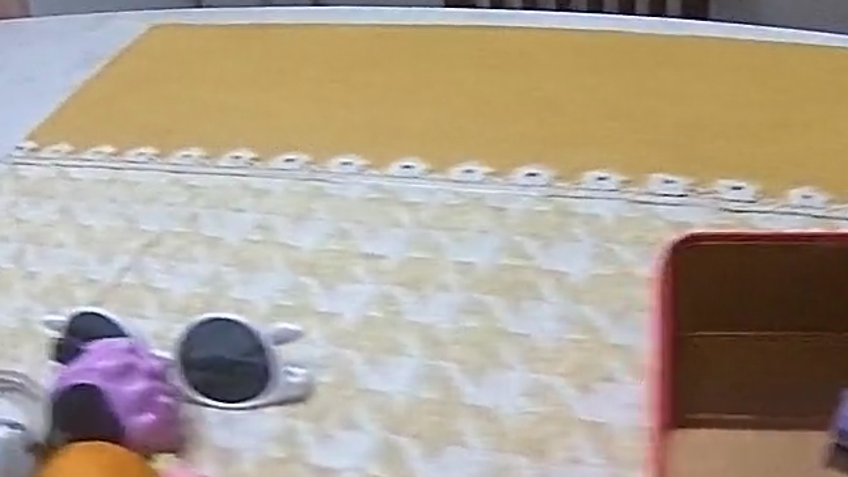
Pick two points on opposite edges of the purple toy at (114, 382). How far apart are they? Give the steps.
True span ≈ 5.1 cm
Edges: (74, 357), (181, 424)
Span in the image = sqrt((181 - 74)^2 + (424 - 357)^2) = 126 px
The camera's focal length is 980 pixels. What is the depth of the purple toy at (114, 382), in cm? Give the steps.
Distance from the camera = focal length * true span / span in the image = 980 * 5.1 / 126 = 39.7 cm
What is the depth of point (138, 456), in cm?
34.6
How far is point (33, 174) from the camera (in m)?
0.608
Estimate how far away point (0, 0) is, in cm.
86.0
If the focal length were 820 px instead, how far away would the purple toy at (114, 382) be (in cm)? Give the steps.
Distance from the camera = focal length * true span / span in the image = 820 * 5.1 / 126 = 33.2 cm
